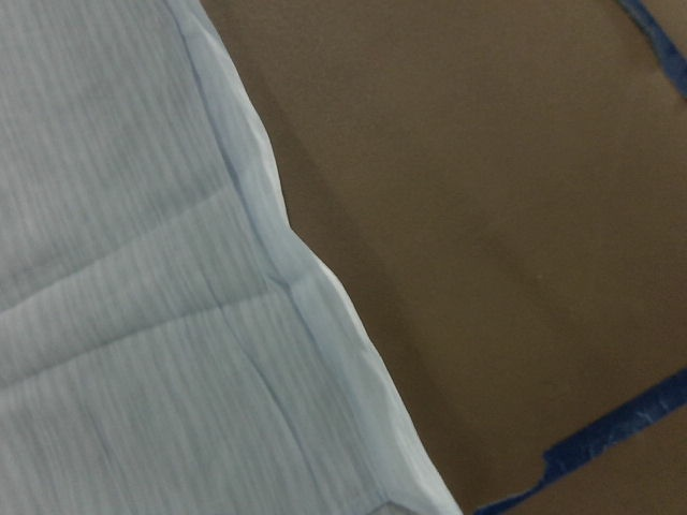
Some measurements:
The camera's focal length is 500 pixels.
Operator: distance from camera to the spot at (x=375, y=423)?
[A] 11.4 cm
[B] 17.1 cm
Robot: [B] 17.1 cm
Operator: How far away does the spot at (x=179, y=260) sit from the point where this was shot?
[A] 18.6 cm
[B] 26.2 cm
Robot: [A] 18.6 cm
Operator: So how far away from us is the spot at (x=641, y=165) in this picture?
[A] 10.8 cm
[B] 6.4 cm
[C] 31.1 cm
[D] 18.4 cm
Robot: [D] 18.4 cm
